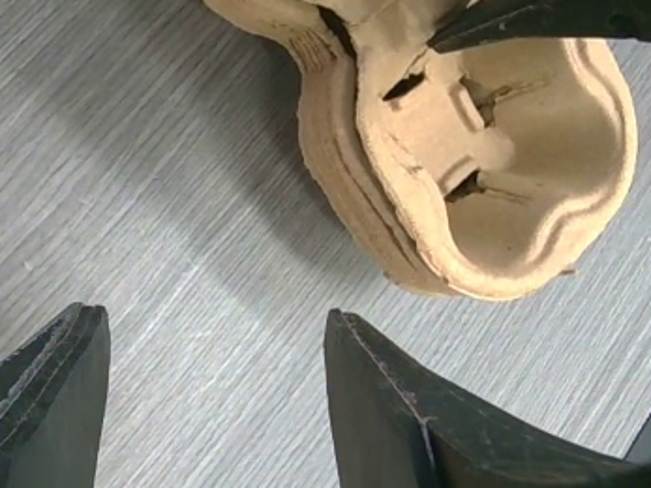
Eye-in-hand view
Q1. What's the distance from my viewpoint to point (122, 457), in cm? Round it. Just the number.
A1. 26

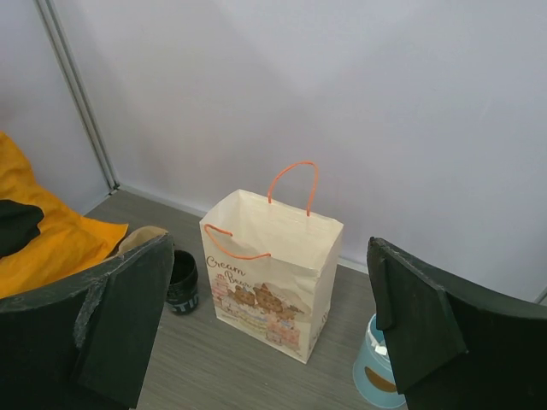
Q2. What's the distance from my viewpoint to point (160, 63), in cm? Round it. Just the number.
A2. 75

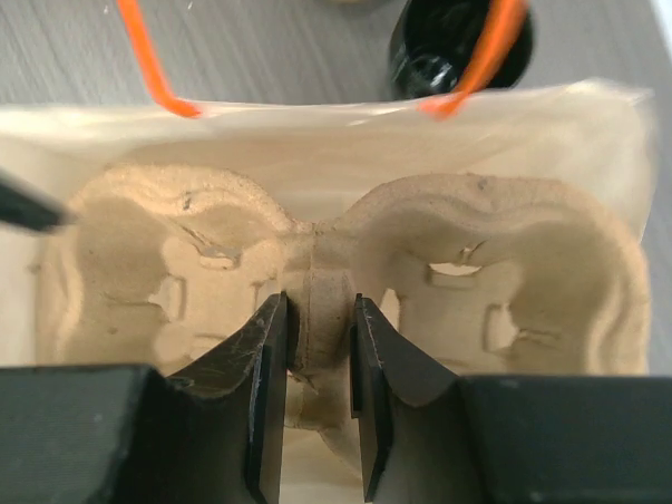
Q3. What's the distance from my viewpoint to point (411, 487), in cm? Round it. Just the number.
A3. 6

